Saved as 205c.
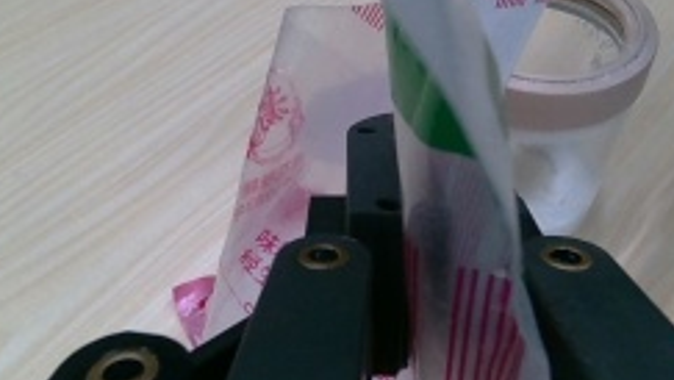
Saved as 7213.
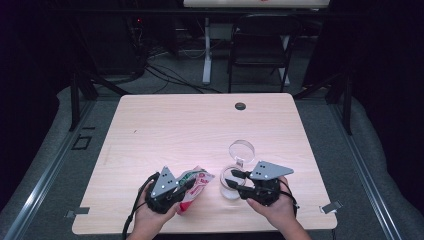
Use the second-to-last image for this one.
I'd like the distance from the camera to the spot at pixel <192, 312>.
24.2 cm or so.

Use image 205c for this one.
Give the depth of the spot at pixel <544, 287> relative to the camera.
About 7.1 cm.

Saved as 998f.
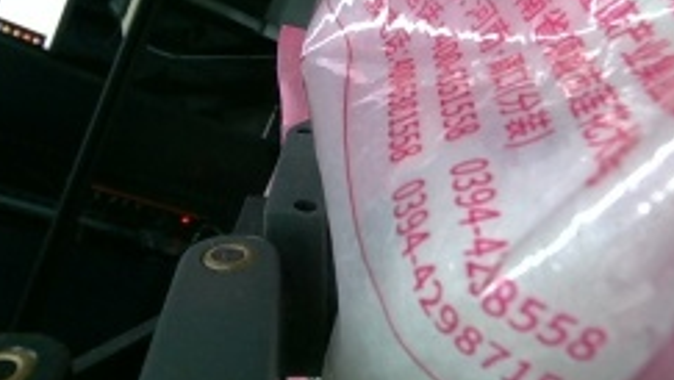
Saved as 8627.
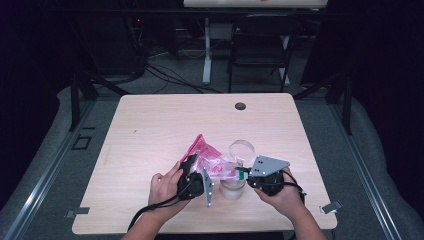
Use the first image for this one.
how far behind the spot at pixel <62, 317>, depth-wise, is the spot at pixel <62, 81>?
9.4 cm behind.

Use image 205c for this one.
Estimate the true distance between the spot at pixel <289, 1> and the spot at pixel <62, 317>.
About 22.9 cm apart.

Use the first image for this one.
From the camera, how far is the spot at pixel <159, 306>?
About 24.6 cm from the camera.

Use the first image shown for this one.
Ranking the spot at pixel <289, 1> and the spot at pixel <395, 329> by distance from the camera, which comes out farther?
My answer is the spot at pixel <289, 1>.

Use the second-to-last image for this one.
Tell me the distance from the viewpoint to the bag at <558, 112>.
I'd estimate 6.4 cm.

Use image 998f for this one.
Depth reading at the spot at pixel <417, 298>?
Looks like 6.9 cm.

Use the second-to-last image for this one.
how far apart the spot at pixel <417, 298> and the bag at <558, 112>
Around 2.6 cm.

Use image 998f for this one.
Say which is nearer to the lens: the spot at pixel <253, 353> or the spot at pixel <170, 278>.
The nearer one is the spot at pixel <253, 353>.

